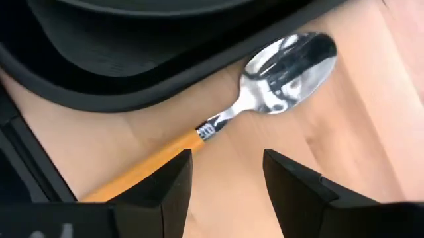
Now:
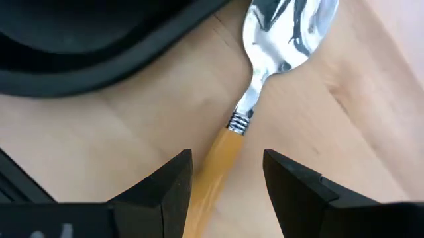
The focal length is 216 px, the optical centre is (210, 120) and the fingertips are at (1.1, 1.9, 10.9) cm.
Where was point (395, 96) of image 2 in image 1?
[361, 156]
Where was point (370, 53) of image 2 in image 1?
[345, 116]
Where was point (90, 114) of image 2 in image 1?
[114, 128]
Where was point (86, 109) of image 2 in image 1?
[111, 124]
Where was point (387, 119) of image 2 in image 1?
[353, 174]
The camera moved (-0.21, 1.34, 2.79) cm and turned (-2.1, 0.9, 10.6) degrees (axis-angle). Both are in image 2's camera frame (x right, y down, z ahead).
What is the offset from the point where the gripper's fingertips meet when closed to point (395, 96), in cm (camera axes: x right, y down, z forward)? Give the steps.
Same point in image 1: (361, 156)
Lens distortion: small
With the camera's turn undone = (361, 156) rotated by (2.1, -0.9, -10.6) degrees = (359, 120)
Shift in x = 359 - 395 = -36 px
Pixels from centre = 359 - 210 = 149 px
Depth = (focal length * move right - pixels from centre * move ahead) / shift = (216 * (-0.21) - 149 * 2.79) / (-36) = (-45.36 - 415.71) / (-36) = -461.07 / (-36) = 12.8 cm
Right of the camera: about 11.2 cm
Down from the camera: about -1.4 cm
From the fingertips = (right, down, depth) - fingertips = (11.2, -1.4, 12.8) - (1.1, 1.9, 10.9) = (10.1, -3.3, 1.9) cm
Between the fingers? no
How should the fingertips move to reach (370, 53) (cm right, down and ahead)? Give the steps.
Same point in image 1: (345, 116)
Lens distortion: small
With the camera's turn undone = (345, 116) rotated by (2.1, -0.9, -10.6) degrees = (337, 84)
Shift in x = 337 - 370 = -33 px
Pixels from centre = 337 - 210 = 127 px
Depth = (focal length * move right - pixels from centre * move ahead) / shift = (216 * (-0.21) - 127 * 2.79) / (-33) = (-45.36 - 354.33) / (-33) = -399.69 / (-33) = 12.1 cm
Right of the camera = (x - centre x) * depth / focal length = (370 - 210) * 12.1 / 216 = 9.0 cm
Down from the camera = (y - centre y) * depth / focal length = (53 - 120) * 12.1 / 216 = -3.8 cm
From the fingertips = (right, down, depth) - fingertips = (9.0, -3.8, 12.1) - (1.1, 1.9, 10.9) = (7.9, -5.7, 1.2) cm
Between the fingers? no
